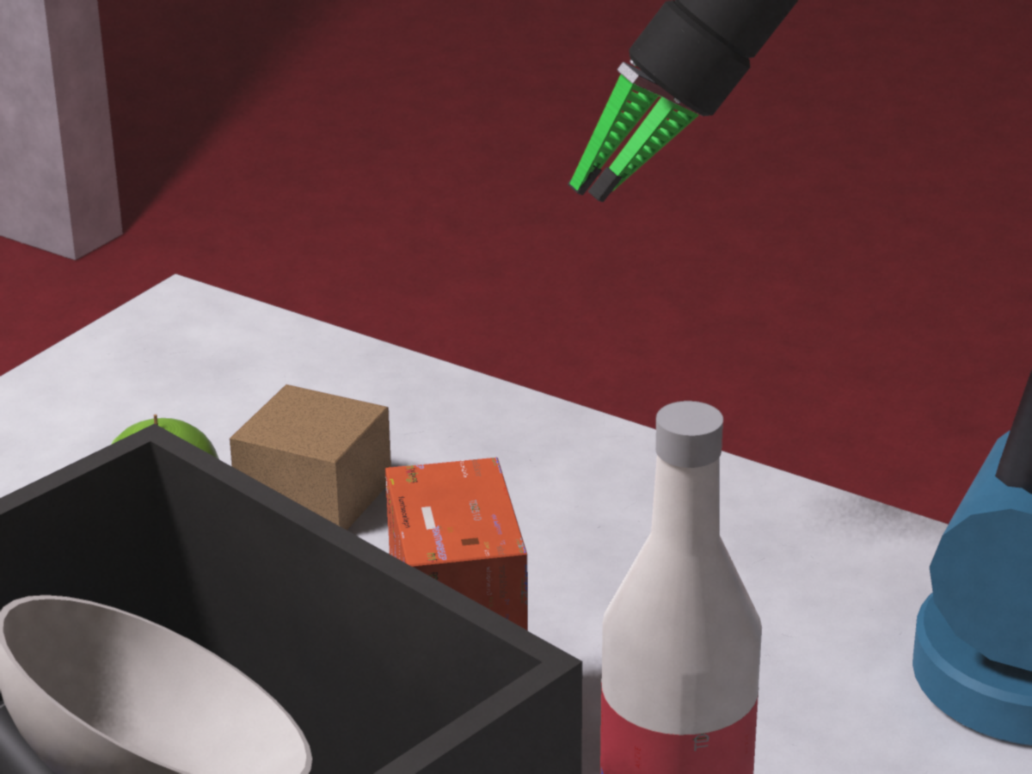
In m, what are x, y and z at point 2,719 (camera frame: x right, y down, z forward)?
(-0.235, 0.152, 1.013)

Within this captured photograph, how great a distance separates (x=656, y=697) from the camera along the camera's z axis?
103.6cm

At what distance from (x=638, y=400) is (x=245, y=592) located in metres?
1.836

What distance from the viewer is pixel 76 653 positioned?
104.7cm

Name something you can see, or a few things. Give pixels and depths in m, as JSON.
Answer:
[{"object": "bottle", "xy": [682, 624], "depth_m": 1.023}]

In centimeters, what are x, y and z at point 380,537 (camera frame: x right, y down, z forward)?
(-8.9, 9.9, 145.7)

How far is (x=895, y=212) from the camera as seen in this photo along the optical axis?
342.9 cm

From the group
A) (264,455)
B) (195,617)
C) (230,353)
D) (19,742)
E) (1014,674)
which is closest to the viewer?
(19,742)

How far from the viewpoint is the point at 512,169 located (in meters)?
3.578

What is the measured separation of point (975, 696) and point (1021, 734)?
0.033m

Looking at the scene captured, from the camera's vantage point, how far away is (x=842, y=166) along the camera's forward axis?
11.741 ft

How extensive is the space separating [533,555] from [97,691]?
443mm

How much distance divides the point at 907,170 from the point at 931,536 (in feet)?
7.170

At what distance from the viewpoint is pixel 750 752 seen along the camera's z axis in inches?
42.37

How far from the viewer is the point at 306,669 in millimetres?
1120

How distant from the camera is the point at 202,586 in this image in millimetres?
1162

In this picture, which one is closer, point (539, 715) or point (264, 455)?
point (539, 715)

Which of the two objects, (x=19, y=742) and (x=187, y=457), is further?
(x=187, y=457)
